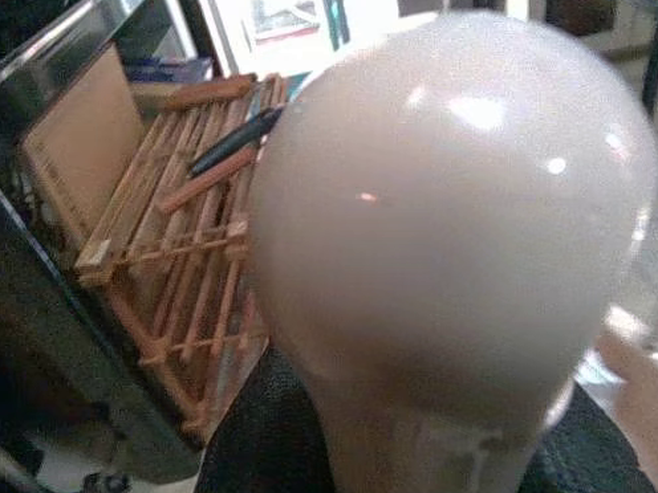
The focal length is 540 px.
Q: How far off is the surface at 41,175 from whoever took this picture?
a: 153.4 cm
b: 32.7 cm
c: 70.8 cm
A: c
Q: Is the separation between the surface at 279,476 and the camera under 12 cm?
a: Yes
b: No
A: a
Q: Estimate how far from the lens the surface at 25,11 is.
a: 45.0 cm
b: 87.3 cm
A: b
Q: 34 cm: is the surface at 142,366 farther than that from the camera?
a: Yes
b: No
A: a
